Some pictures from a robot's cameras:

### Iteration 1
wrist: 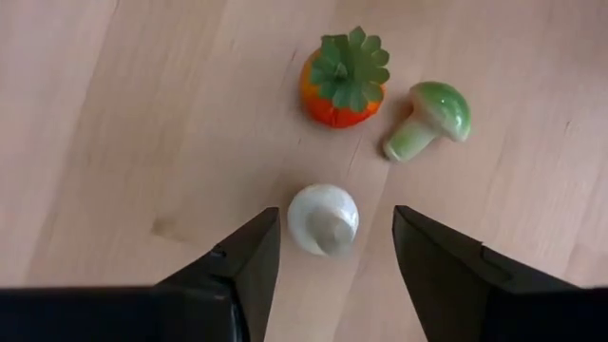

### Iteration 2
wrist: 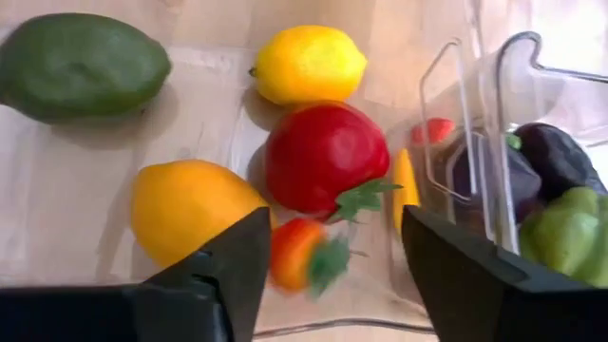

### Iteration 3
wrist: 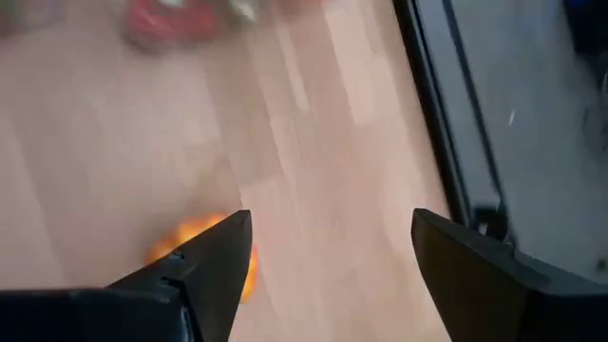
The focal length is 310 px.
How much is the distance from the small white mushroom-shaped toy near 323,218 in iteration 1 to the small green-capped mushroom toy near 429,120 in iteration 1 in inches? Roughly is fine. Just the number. 2
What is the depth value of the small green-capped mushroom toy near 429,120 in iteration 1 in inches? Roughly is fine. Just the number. 5
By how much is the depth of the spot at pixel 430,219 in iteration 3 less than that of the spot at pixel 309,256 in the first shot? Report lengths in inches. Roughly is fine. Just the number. 2
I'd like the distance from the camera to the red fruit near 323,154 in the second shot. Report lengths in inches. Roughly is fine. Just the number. 6
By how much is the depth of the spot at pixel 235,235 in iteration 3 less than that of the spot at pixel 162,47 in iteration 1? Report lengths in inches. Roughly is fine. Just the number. 2
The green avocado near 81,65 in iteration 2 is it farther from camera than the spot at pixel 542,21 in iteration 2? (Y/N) N
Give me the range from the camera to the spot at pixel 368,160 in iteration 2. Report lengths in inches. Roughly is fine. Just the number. 6
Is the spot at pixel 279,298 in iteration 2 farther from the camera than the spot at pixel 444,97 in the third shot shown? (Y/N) N
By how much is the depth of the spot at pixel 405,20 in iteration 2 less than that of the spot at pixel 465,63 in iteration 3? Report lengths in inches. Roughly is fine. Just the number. 5
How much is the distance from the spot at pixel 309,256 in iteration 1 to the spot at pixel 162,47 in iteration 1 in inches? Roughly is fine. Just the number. 5
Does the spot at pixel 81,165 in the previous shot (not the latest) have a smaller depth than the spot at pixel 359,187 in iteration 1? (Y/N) N
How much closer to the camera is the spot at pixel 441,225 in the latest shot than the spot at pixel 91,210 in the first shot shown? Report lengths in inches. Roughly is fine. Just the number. 2
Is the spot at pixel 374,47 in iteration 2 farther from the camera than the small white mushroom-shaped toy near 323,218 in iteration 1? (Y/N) Y
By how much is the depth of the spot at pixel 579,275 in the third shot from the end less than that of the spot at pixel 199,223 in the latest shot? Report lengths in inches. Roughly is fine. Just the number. 4
